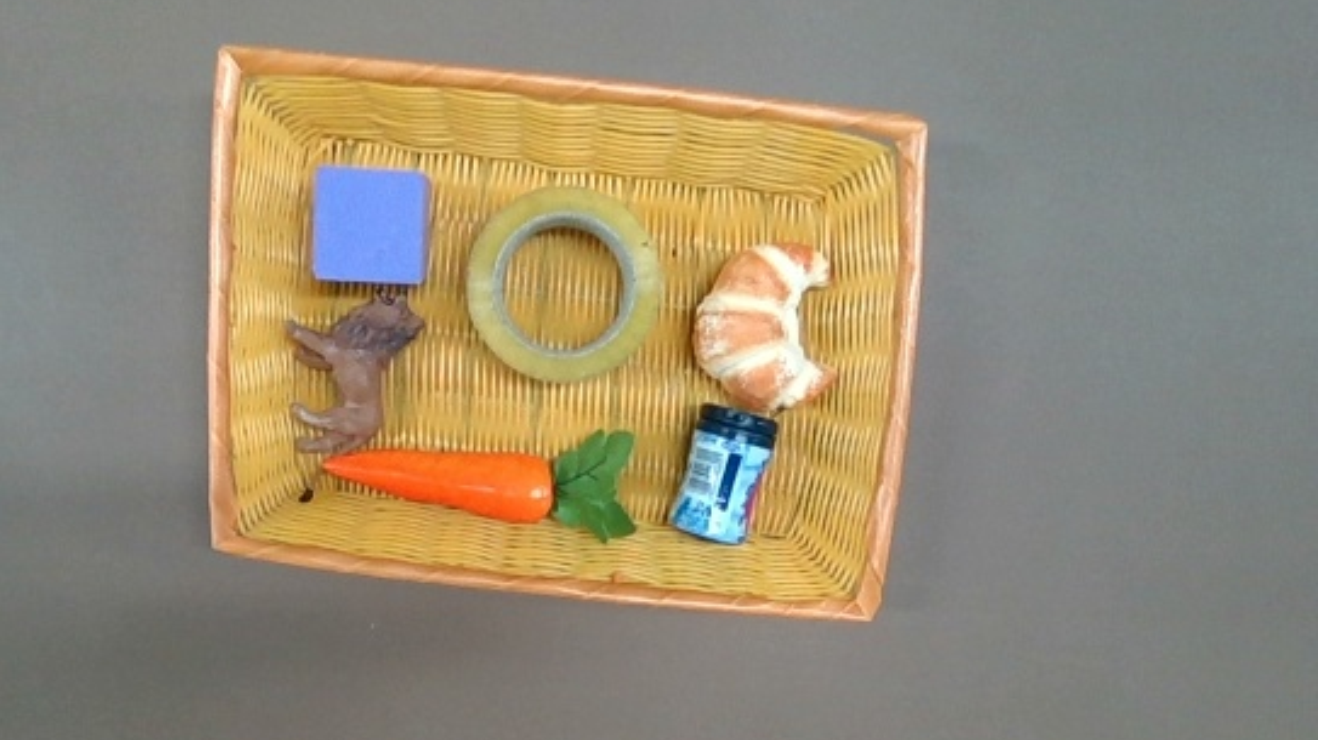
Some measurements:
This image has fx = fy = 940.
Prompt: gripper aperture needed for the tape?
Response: Roughly 111 millimetres.

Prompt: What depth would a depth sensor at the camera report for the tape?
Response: Roughly 541 millimetres.

